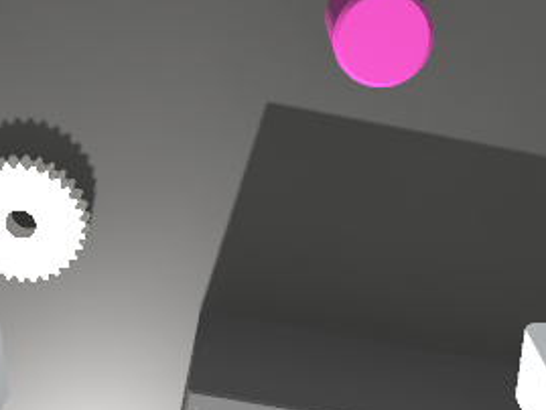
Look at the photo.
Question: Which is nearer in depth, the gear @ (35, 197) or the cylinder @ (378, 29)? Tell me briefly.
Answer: The cylinder is the nearer one.

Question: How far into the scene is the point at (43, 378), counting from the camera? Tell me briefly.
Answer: Roughly 28.2 cm.

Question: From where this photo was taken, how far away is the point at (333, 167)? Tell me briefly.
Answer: The point at (333, 167) sits about 25.4 cm away.

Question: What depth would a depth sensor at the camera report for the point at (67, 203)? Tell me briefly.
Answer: Roughly 25.0 cm from the viewpoint.

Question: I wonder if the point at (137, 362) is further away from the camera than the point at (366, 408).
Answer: yes

